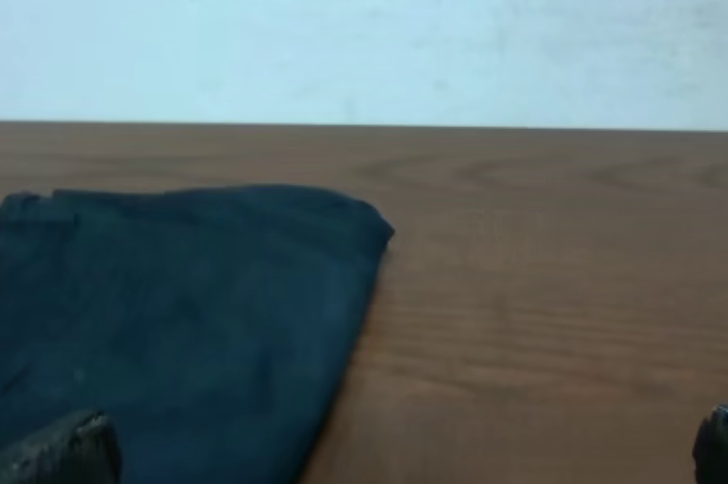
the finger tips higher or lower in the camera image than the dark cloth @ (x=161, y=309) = lower
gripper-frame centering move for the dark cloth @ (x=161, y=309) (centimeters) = left: 12.9 / down: 10.8
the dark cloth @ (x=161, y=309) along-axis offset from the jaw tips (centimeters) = 19.4
